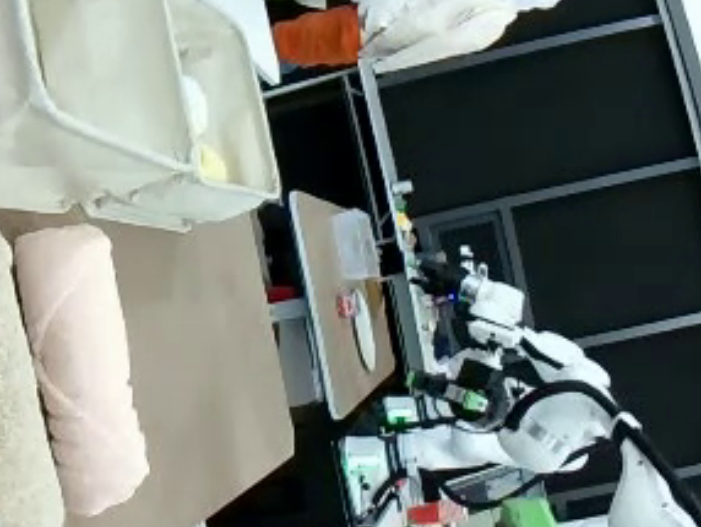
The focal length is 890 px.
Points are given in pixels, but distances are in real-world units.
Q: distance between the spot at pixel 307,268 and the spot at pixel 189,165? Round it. 5 feet
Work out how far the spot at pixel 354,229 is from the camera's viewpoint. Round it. 9 feet
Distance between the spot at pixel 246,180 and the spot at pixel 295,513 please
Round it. 4 feet
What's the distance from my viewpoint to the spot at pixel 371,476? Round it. 7 feet
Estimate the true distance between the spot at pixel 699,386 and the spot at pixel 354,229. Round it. 7 feet
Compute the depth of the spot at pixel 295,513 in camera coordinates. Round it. 7 feet
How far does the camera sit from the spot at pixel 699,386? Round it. 13 feet
